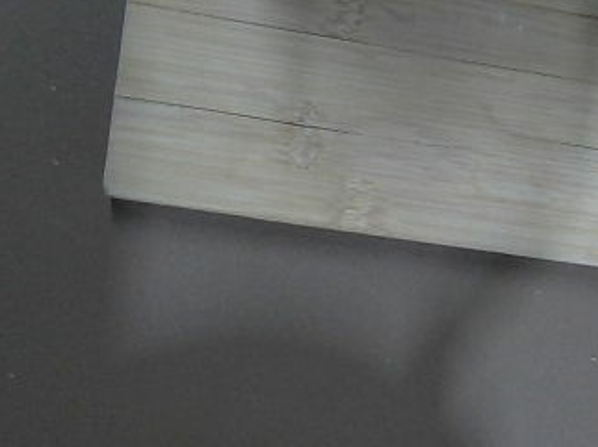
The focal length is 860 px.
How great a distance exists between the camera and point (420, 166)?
0.292 meters

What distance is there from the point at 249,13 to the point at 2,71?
0.289ft

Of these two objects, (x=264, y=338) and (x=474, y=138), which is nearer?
(x=474, y=138)

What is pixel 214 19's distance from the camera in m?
0.286

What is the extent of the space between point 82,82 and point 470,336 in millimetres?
165

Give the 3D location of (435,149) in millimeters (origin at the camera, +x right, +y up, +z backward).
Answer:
(47, 26, -291)

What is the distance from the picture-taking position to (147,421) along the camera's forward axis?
1.060 feet

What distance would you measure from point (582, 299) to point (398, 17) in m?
0.126

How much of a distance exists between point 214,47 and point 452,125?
0.084 metres

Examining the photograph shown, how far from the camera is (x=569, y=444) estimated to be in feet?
1.055

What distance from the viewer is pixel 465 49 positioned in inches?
11.25

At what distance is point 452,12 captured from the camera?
284 mm

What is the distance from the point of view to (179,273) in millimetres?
315

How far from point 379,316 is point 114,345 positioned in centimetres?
9.5

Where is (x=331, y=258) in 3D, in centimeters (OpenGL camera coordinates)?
(1.2, -1.3, -31.3)

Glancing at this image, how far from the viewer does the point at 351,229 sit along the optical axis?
11.66 inches

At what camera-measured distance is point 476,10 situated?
0.284 meters

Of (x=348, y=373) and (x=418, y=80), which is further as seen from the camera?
(x=348, y=373)

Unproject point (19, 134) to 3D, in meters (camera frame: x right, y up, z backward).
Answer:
(-0.095, 0.031, -0.309)

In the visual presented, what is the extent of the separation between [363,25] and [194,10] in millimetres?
55

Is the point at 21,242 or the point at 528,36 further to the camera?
the point at 21,242
